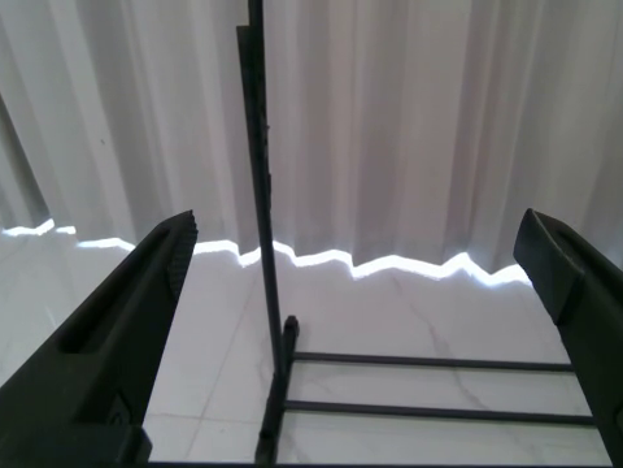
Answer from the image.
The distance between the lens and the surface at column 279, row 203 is 53.0 in.
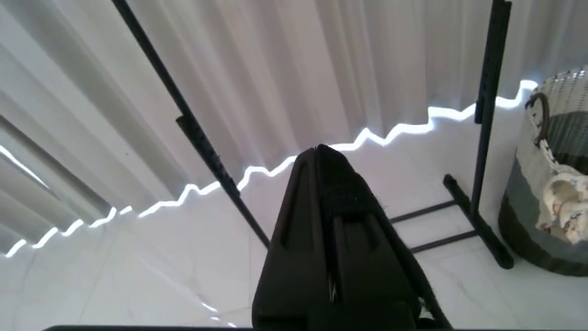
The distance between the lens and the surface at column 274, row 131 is 55.3 in.
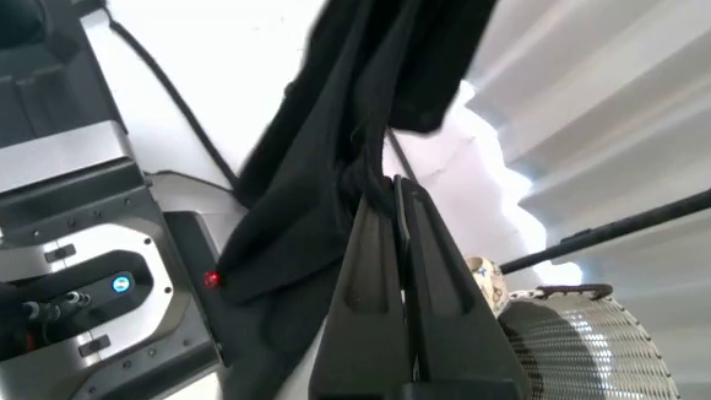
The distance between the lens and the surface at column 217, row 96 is 43.7 in.
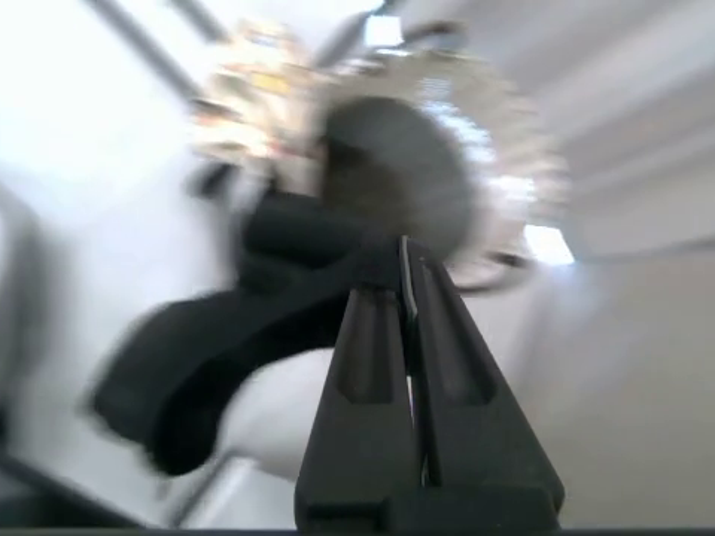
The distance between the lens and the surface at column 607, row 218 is 53.8 in.
